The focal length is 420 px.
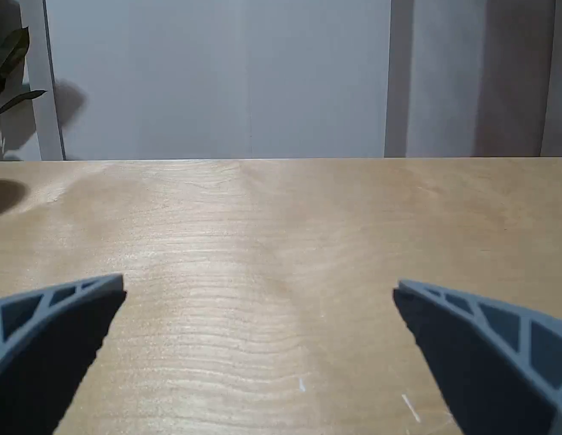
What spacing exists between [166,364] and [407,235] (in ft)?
0.741

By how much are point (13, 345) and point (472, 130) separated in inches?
81.57

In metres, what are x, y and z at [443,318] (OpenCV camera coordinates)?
(0.036, 0.023, 0.093)

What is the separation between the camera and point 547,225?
371 mm

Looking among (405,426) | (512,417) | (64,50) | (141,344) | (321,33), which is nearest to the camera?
(512,417)

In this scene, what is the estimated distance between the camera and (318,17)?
4.688 ft

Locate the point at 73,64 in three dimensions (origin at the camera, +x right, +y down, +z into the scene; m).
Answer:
(-0.860, -0.622, 1.579)

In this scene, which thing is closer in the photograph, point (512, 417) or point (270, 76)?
point (512, 417)

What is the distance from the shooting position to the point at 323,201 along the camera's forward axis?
432mm

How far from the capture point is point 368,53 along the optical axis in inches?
58.30

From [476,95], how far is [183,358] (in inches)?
76.45

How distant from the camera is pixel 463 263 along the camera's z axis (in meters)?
0.317

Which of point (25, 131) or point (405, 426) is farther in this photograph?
point (25, 131)

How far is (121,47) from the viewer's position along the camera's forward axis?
5.160 ft

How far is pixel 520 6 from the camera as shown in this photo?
1.678 m

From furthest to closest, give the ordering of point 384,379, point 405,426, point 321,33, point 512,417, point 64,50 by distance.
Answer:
point 64,50, point 321,33, point 384,379, point 405,426, point 512,417

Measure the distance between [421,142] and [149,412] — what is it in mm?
1868

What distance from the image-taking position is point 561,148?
1776mm

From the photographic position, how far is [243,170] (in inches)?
20.60

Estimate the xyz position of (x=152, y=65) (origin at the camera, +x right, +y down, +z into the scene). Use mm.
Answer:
(-526, -614, 1613)

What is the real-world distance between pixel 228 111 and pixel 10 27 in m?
0.890

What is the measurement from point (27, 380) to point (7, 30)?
5.589 feet

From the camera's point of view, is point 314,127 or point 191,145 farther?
point 191,145
